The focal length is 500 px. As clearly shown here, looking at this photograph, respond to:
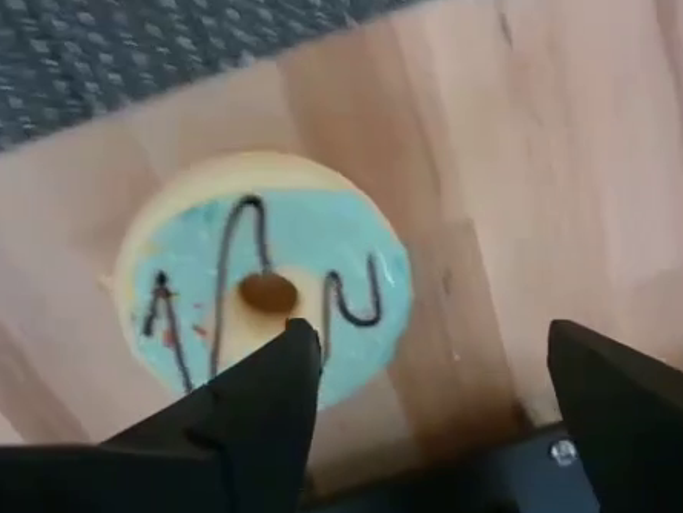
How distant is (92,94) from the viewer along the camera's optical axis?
0.144 metres

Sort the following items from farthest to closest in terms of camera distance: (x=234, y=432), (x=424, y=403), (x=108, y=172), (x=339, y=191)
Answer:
(x=424, y=403) → (x=108, y=172) → (x=339, y=191) → (x=234, y=432)

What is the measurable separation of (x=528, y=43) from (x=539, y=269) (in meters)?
0.073

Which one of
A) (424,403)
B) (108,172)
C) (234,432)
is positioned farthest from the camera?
(424,403)

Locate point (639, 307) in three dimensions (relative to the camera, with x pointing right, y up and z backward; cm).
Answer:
(11.0, -1.9, -17.5)

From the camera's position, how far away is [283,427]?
0.081 metres

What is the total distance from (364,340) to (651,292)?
0.365ft

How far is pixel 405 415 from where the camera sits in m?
0.189

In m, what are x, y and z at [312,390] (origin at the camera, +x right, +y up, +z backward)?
(-0.005, -0.026, -0.096)

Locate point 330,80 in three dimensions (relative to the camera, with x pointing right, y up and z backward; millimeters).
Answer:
(-3, 50, -143)

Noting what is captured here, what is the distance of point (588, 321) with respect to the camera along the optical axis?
0.579ft

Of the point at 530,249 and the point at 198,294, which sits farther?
the point at 530,249

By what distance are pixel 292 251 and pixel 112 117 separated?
65 millimetres

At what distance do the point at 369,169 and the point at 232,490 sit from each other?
0.355ft

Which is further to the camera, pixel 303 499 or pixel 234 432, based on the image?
pixel 303 499

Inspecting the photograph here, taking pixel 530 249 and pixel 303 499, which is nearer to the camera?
pixel 530 249

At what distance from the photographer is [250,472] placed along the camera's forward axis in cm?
6.8

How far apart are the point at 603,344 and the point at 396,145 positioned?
0.087 metres

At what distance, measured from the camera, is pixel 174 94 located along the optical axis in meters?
0.144

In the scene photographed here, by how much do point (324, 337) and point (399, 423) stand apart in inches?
2.72

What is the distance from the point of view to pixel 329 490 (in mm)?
200

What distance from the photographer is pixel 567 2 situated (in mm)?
136

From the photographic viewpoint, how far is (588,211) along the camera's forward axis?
160mm
